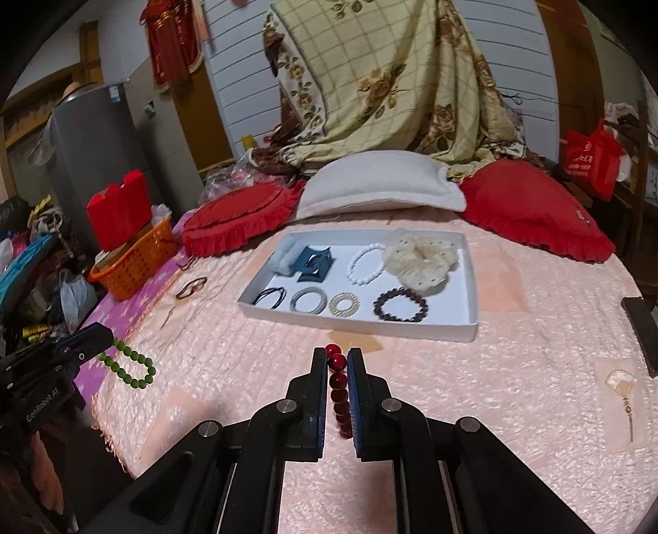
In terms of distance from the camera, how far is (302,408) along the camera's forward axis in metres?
0.080

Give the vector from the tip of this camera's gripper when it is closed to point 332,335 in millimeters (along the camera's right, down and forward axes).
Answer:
(0, 20, 194)

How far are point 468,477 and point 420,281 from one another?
0.302 metres

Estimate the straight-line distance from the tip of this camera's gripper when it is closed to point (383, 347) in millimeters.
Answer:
178

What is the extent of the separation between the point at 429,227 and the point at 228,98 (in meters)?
1.334

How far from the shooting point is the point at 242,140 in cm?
113.7

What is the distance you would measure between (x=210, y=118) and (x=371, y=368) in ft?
5.132

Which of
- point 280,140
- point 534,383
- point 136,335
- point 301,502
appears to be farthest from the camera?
point 280,140

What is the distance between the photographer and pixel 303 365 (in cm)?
29.8

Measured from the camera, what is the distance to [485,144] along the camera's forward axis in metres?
0.772

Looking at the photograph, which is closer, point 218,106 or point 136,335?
point 136,335

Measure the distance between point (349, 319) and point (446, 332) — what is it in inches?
4.55

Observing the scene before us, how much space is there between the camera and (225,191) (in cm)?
95.1

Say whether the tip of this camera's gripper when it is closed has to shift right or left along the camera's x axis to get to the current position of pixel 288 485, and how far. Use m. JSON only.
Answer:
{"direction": "left", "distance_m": 0.042}

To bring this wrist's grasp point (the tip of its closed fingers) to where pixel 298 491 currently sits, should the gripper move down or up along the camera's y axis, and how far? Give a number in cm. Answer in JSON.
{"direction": "down", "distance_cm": 15.1}

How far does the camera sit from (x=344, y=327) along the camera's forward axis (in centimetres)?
31.7

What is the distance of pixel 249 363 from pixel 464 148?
1.040 metres

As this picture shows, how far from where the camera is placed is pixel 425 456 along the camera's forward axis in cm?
5.4

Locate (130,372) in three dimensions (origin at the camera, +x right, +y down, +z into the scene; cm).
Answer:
(-36.5, 14.7, 33.6)

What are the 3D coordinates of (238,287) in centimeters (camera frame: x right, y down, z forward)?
(-17.1, -0.7, 44.8)

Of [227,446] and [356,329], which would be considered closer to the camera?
[227,446]

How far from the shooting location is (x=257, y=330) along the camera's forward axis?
359 mm

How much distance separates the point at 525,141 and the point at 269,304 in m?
1.242

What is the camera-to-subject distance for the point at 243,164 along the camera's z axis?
1021 millimetres

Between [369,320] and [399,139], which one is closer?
[369,320]

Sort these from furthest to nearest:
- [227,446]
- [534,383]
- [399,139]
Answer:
[399,139] → [534,383] → [227,446]

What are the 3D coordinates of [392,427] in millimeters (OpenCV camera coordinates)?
(20, 44, 71)
